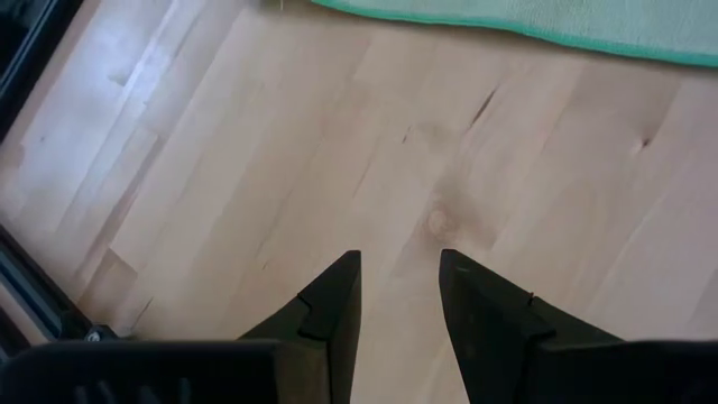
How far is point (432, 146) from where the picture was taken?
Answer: Point (432, 146) sits about 235 mm away.
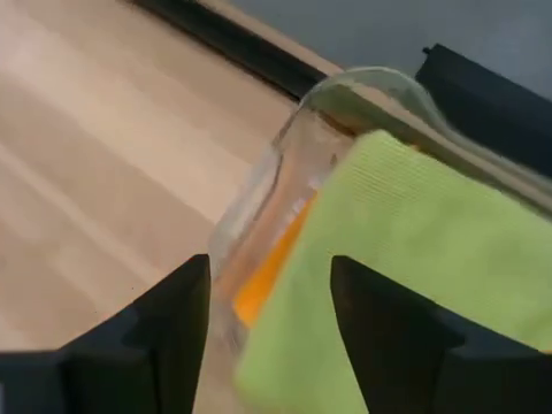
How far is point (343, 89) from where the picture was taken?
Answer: Point (343, 89) sits about 244 mm away.
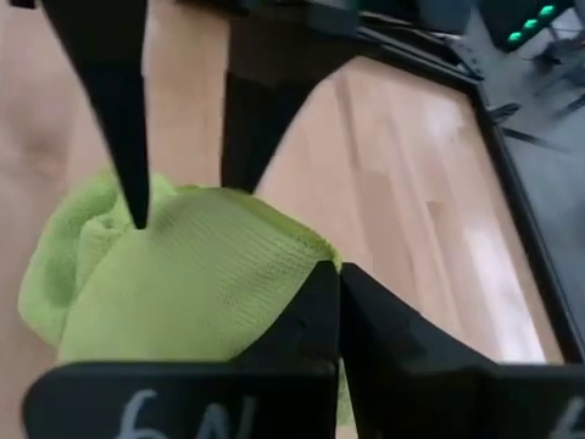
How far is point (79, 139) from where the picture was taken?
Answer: Point (79, 139) sits about 268 mm away.
